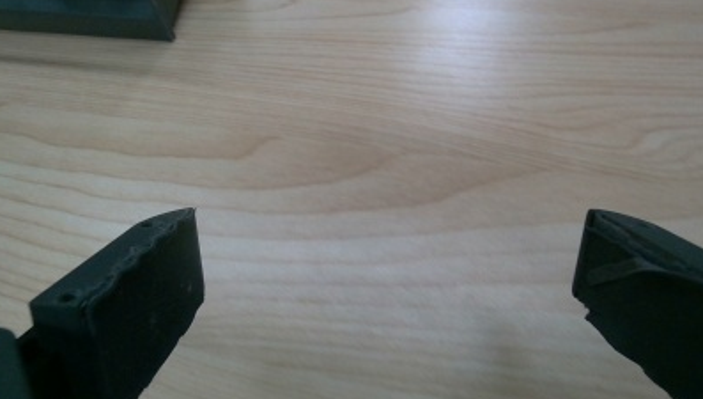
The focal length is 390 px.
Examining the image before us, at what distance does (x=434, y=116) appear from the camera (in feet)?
0.534

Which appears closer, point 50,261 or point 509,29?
point 50,261

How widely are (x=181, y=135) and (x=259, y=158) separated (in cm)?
3.9

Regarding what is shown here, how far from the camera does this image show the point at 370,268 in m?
0.131

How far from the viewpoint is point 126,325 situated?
0.063 metres

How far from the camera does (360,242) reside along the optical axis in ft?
0.447

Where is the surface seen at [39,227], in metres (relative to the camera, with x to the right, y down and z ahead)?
(-0.119, 0.011, 0.147)

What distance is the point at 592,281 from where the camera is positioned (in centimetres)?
7.7

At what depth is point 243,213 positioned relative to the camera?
14.5 centimetres

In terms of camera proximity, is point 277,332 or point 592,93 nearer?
point 277,332

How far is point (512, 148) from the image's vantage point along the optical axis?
15.2 centimetres

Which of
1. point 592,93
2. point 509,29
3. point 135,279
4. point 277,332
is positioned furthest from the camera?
point 509,29

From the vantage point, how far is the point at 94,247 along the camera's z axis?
14.1cm

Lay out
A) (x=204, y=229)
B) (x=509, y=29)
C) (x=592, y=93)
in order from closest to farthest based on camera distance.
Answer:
(x=204, y=229) → (x=592, y=93) → (x=509, y=29)

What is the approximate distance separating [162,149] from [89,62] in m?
0.078

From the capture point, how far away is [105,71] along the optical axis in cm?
19.1

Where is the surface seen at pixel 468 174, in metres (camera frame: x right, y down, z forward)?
(0.045, -0.010, 0.147)

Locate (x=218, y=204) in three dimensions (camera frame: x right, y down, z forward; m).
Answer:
(-0.051, 0.002, 0.147)

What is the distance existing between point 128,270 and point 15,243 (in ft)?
0.395

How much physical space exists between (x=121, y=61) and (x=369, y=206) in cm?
15.2

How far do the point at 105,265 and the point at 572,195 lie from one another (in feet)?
0.473

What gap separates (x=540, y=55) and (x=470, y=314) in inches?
5.02

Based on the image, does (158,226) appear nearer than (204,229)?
Yes
